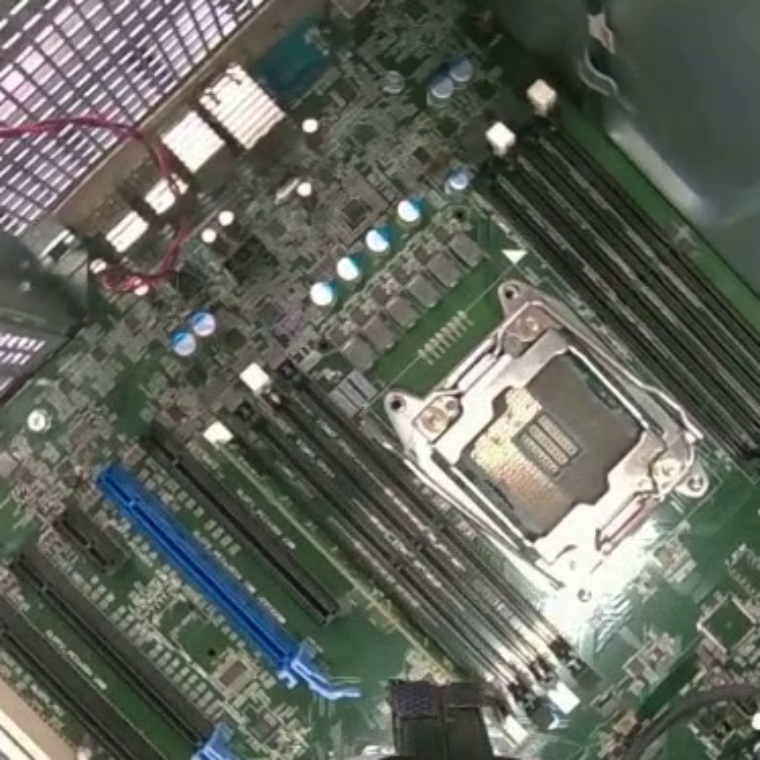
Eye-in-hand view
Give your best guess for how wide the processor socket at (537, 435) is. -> 3.3 inches
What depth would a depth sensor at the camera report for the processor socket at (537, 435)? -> 11.1 inches
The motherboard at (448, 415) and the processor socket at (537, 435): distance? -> 1.3 inches
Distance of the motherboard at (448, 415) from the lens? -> 11.0 inches
